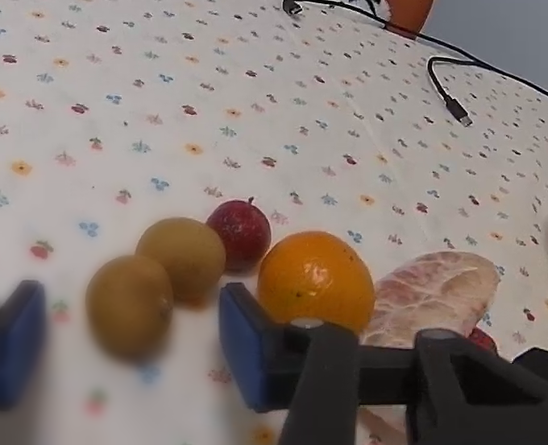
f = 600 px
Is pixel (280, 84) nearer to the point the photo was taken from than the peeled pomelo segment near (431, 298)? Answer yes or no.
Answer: No
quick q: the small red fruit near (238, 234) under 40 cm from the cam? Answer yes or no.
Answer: Yes
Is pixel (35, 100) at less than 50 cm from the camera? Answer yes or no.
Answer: Yes
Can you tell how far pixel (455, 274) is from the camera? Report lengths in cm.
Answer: 21.8 cm
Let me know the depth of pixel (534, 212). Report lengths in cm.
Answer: 37.0 cm
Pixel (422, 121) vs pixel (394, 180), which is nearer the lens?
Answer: Pixel (394, 180)
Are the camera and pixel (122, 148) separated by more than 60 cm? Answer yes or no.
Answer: No
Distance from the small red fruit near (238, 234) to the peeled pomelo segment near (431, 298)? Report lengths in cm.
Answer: 7.3 cm
